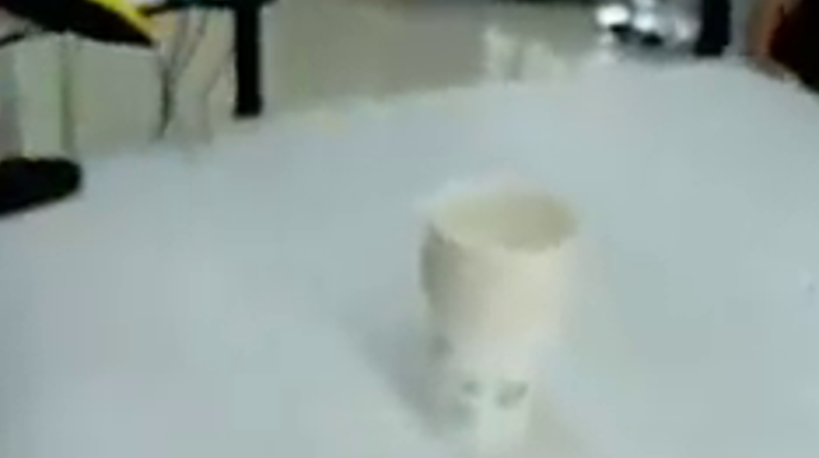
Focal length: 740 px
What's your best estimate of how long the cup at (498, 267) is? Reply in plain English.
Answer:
Lengthwise, the cup at (498, 267) comes in at around 0.131m.
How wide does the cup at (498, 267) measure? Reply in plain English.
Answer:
Side to side, the width of the cup at (498, 267) is about 0.061m.
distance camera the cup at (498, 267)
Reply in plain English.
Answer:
Measured from the camera, the cup at (498, 267) is 0.314m away.
